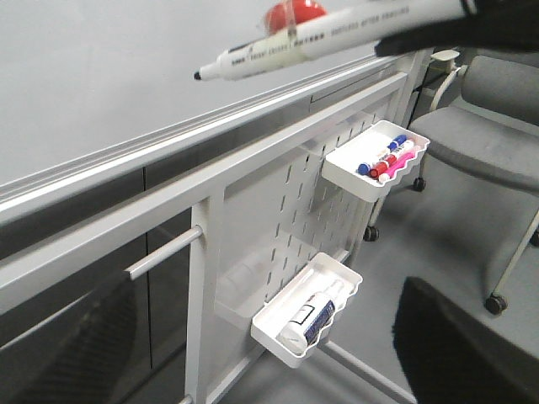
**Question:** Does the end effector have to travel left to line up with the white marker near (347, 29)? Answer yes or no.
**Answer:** No.

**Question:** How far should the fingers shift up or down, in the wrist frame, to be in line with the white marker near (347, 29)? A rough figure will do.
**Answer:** Up 3 in.

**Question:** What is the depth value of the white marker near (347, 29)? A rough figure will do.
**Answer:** 6 in.

